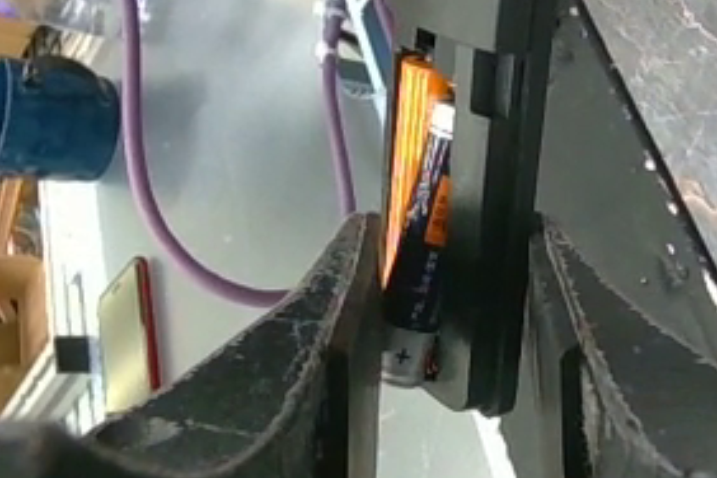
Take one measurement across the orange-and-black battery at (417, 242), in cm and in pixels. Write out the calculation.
Real span ≈ 3.9 cm
Opposite edges: (404, 385), (430, 112)
Span in pixels = √((430 - 404)² + (385 - 112)²) = 274 px
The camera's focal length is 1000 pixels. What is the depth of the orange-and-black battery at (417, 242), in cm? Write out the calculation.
Distance = focal length · real span / span in pixels = 1000 · 3.9 / 274 = 14.2 cm
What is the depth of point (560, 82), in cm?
39.5
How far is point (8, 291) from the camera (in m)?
2.831
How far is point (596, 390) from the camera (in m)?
0.083
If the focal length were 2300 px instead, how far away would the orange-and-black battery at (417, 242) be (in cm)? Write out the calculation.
Distance = focal length · real span / span in pixels = 2300 · 3.9 / 274 = 32.7 cm
